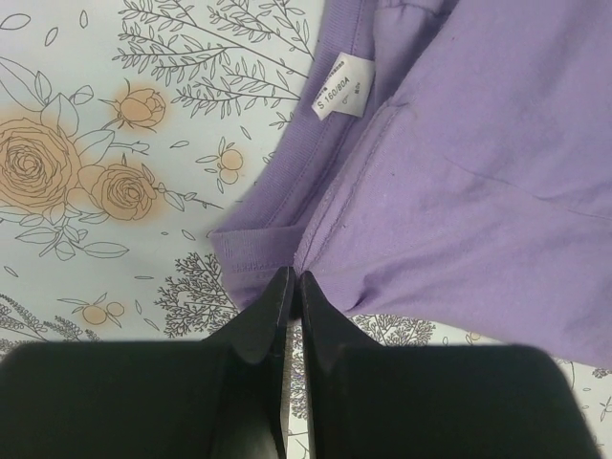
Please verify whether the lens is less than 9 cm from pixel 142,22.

No.

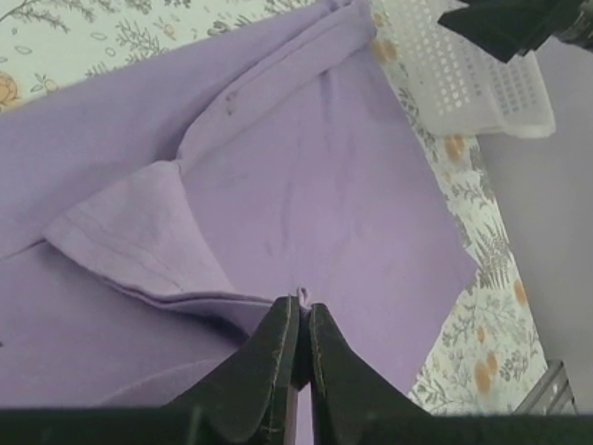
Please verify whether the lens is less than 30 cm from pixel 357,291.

No.

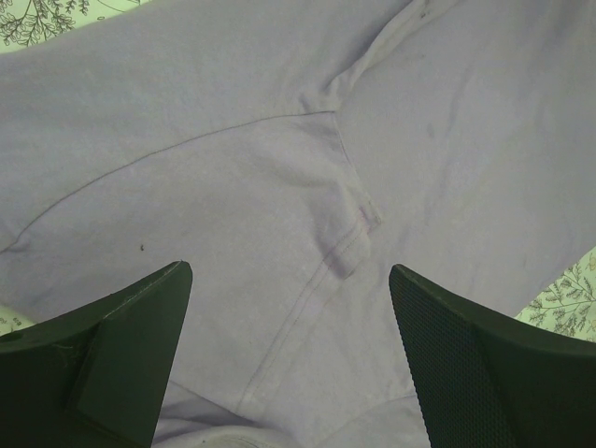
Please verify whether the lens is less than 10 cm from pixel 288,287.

No.

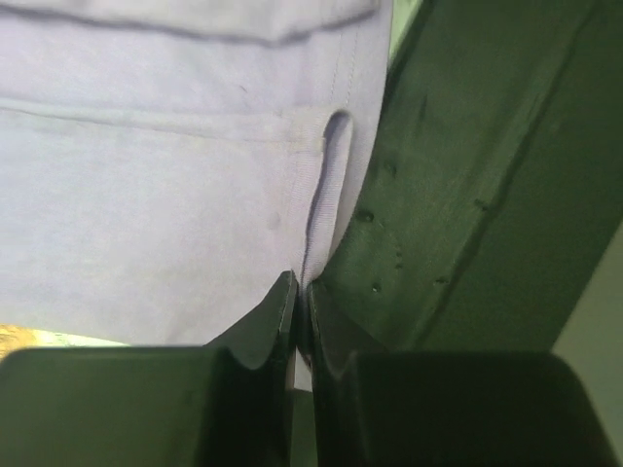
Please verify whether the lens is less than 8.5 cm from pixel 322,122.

No.

